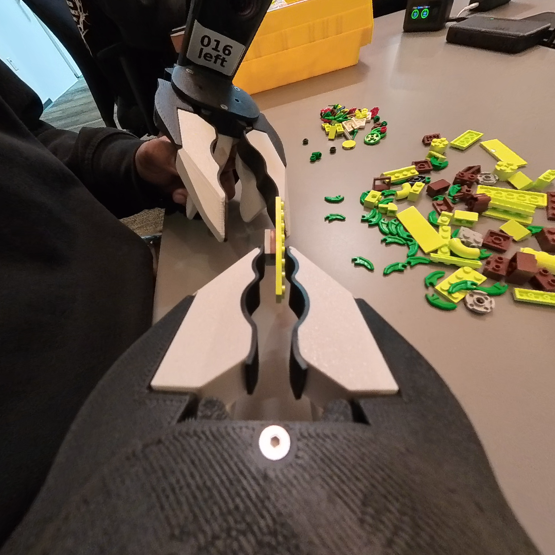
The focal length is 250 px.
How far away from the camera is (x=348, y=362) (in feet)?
0.233

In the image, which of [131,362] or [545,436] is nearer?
[131,362]

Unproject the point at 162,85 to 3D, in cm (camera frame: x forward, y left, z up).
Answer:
(17.6, 8.4, 14.0)

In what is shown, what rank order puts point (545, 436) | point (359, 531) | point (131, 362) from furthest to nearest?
1. point (545, 436)
2. point (131, 362)
3. point (359, 531)

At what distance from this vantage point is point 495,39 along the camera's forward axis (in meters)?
0.375

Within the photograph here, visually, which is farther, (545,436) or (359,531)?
(545,436)

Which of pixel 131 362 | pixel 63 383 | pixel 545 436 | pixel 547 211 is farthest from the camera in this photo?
pixel 547 211

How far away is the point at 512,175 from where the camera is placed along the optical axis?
0.224 metres

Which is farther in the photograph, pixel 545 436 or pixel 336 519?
pixel 545 436

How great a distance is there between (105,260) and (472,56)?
595 mm

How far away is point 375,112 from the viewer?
0.327 metres

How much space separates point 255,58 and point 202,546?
0.552 meters

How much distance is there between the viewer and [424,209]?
22.7cm

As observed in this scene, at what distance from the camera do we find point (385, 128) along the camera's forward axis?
0.298m

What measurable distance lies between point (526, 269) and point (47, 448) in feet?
1.001

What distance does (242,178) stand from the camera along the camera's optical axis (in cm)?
21.7

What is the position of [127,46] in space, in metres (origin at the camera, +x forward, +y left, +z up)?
(0.718, 0.447, 0.690)

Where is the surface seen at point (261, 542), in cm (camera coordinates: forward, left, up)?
(4.0, 0.3, -4.1)

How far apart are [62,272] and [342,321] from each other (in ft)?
0.689

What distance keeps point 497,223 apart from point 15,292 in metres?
0.355

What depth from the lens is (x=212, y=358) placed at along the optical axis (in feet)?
0.235

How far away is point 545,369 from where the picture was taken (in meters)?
0.144

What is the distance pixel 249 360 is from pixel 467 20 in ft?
2.202
